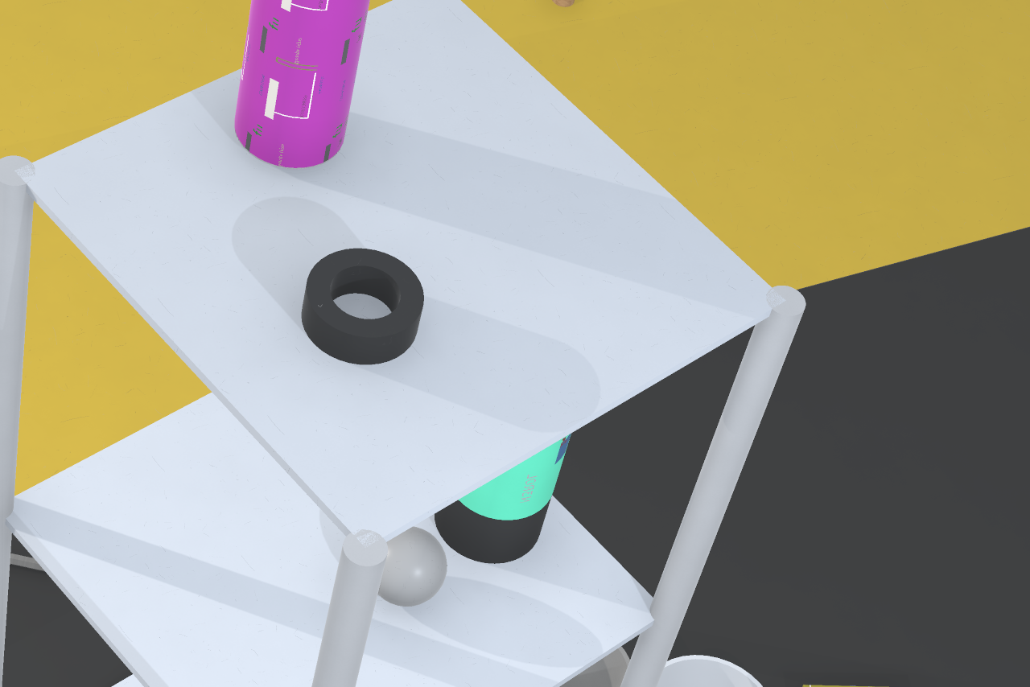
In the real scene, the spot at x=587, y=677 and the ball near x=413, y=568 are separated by 32 centimeters, point to point.
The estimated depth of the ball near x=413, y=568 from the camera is 142 centimeters.
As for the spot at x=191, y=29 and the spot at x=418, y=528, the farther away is the spot at x=191, y=29.
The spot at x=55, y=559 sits 143 centimeters from the camera.
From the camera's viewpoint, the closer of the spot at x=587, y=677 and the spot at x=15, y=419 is the spot at x=15, y=419.
